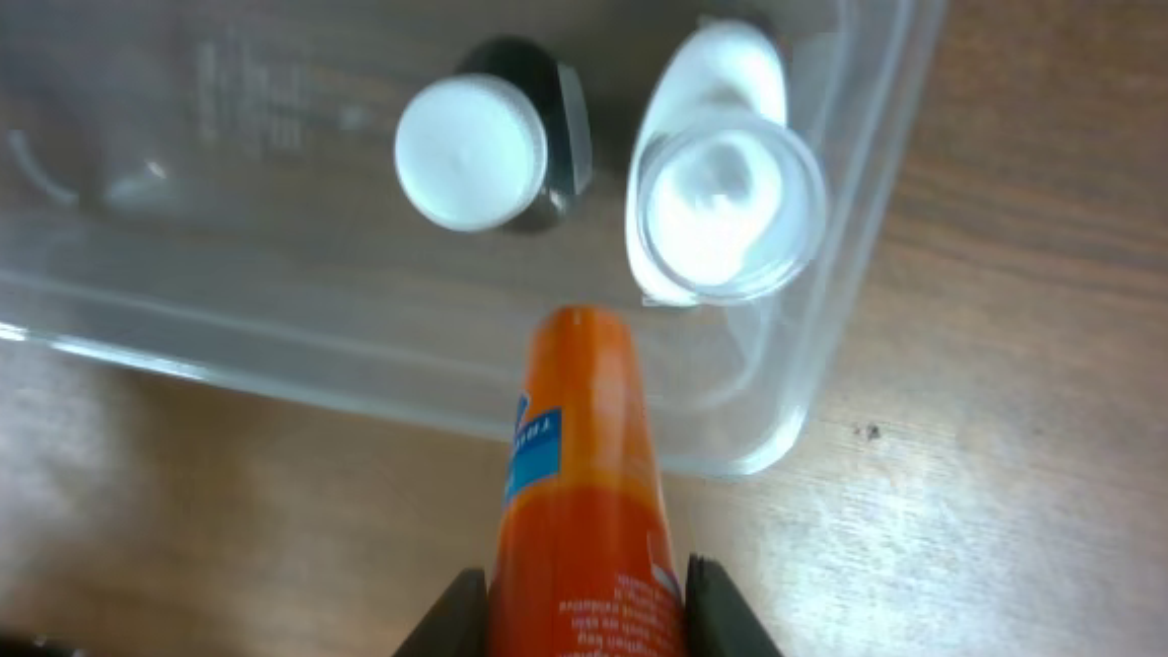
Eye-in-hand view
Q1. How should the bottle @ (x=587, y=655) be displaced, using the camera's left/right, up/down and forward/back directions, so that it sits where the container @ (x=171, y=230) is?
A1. Left: 16.5 centimetres, up: 8.8 centimetres and forward: 19.9 centimetres

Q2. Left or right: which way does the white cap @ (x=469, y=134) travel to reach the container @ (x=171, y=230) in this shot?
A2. Left

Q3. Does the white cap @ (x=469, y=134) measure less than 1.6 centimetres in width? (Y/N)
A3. N

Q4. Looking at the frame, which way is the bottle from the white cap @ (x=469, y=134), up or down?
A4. Down

